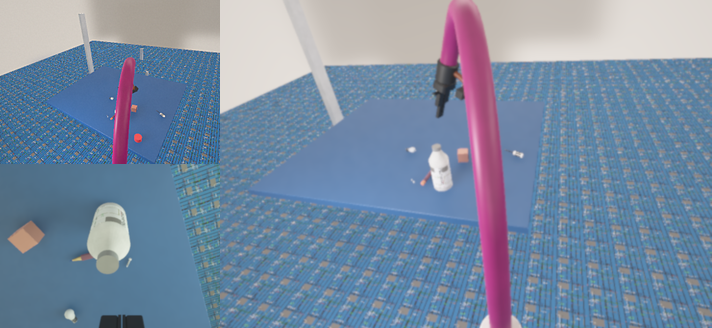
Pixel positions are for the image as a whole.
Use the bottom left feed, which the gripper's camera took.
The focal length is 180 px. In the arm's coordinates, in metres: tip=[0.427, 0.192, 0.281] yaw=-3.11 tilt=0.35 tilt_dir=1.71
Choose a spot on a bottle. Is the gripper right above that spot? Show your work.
Bottle: at (109, 237)
Going straight down, the gripper lands at: (117, 194)
Offset right in the image ≈ -0.013 m
Offset up in the image ≈ -0.029 m
Image right, in the arm's axes = (cos(yaw), sin(yaw)) = (cos(-3.11), sin(-3.11)) = (-1.000, -0.032)
Image up, in the arm's axes = (-sin(yaw), cos(yaw)) = (0.032, -1.000)
Move = offset right × image right + offset up × image up = -0.013 × (-1.000, -0.032) + (-0.029) × (0.032, -1.000) = (0.012, 0.029) m
Target = tip + move = (0.427, 0.192) + (0.012, 0.029) = (0.439, 0.221) m
Distance to move = √(0.012² + 0.029²) = 0.031 m
Lined up (within 0.02 m)? 0.031 ≥ 0.02, so no
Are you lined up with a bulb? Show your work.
Bulb: at (71, 316)
Going straight down, the gripper lands at: (117, 194)
Offset right in the image ≈ -0.121 m
Offset up in the image ≈ -0.317 m
Image right, in the arm's axes = (cos(yaw), sin(yaw)) = (cos(-3.11), sin(-3.11)) = (-1.000, -0.032)
Image up, in the arm's axes = (-sin(yaw), cos(yaw)) = (0.032, -1.000)
Move = offset right × image right + offset up × image up = -0.121 × (-1.000, -0.032) + (-0.317) × (0.032, -1.000) = (0.111, 0.321) m
Target = tip + move = (0.427, 0.192) + (0.111, 0.321) = (0.538, 0.513) m
Distance to move = √(0.111² + 0.321²) = 0.340 m
Lined up (within 0.02 m)? 0.340 ≥ 0.02, so no
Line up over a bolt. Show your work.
Bolt: at (129, 262)
Going straight down, the gripper lands at: (117, 194)
Offset right in the image ≈ 0.027 m
Offset up in the image ≈ -0.165 m
Image right, in the arm's axes = (cos(yaw), sin(yaw)) = (cos(-3.11), sin(-3.11)) = (-1.000, -0.032)
Image up, in the arm's axes = (-sin(yaw), cos(yaw)) = (0.032, -1.000)
Move = offset right × image right + offset up × image up = 0.027 × (-1.000, -0.032) + (-0.165) × (0.032, -1.000) = (-0.032, 0.164) m
Target = tip + move = (0.427, 0.192) + (-0.032, 0.164) = (0.395, 0.356) m
Distance to move = √((-0.032)² + 0.164²) = 0.167 m
Lined up before moving (within 0.02 m)? 0.167 ≥ 0.02, so no
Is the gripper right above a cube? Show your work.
Cube: at (26, 236)
Going straight down, the gripper lands at: (117, 194)
Offset right in the image ≈ -0.177 m
Offset up in the image ≈ -0.074 m
Image right, in the arm's axes = (cos(yaw), sin(yaw)) = (cos(-3.11), sin(-3.11)) = (-1.000, -0.032)
Image up, in the arm's axes = (-sin(yaw), cos(yaw)) = (0.032, -1.000)
Move = offset right × image right + offset up × image up = -0.177 × (-1.000, -0.032) + (-0.074) × (0.032, -1.000) = (0.175, 0.080) m
Target = tip + move = (0.427, 0.192) + (0.175, 0.080) = (0.602, 0.272) m
Distance to move = √(0.175² + 0.080²) = 0.192 m
Lined up (within 0.02 m)? 0.192 ≥ 0.02, so no
